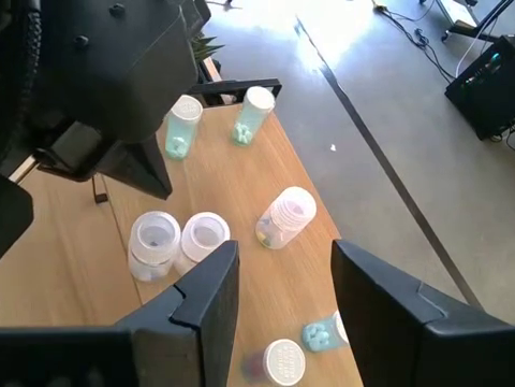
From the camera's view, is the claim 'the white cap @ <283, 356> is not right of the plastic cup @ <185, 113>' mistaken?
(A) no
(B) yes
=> (B)
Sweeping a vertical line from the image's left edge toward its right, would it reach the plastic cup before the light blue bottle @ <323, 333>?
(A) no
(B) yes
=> (B)
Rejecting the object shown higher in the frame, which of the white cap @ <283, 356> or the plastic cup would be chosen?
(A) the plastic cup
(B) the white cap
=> (B)
